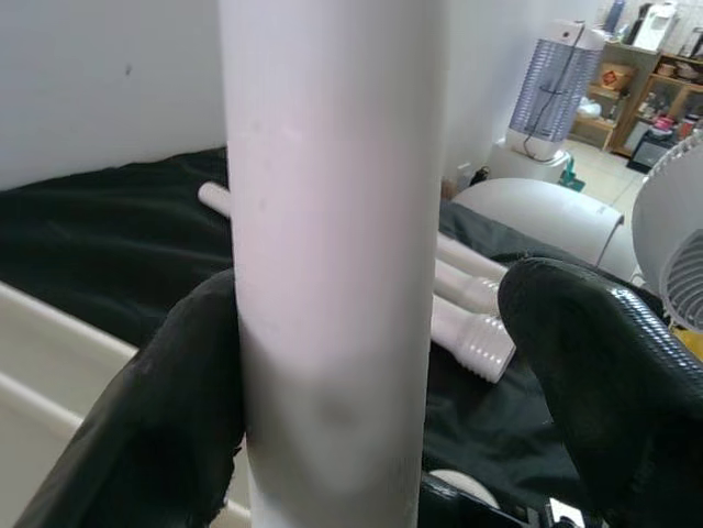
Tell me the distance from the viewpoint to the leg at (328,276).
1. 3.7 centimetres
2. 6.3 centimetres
2
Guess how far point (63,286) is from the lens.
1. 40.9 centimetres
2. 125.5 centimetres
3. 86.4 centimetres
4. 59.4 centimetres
1
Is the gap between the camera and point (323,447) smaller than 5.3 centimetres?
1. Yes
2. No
2
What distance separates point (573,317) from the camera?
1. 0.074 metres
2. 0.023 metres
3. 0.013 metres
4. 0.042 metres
1
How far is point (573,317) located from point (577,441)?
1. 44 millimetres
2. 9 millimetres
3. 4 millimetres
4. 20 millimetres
4
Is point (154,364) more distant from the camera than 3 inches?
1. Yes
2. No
2
